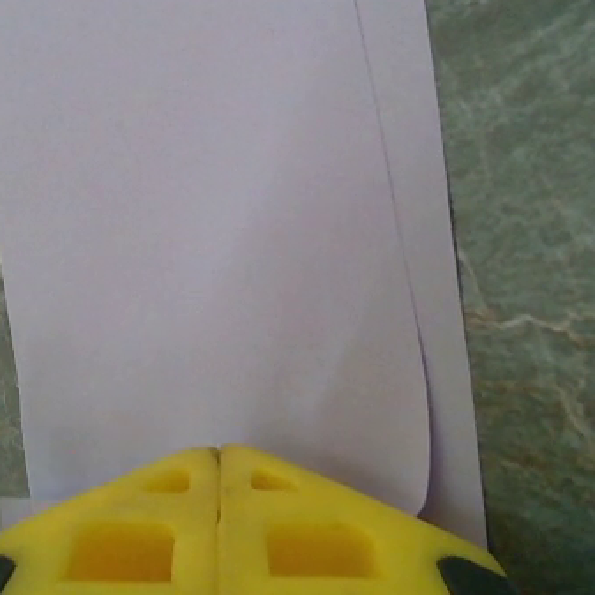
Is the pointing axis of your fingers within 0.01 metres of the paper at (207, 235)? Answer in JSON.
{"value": false}
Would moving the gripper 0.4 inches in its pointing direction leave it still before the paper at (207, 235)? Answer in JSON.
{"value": true}
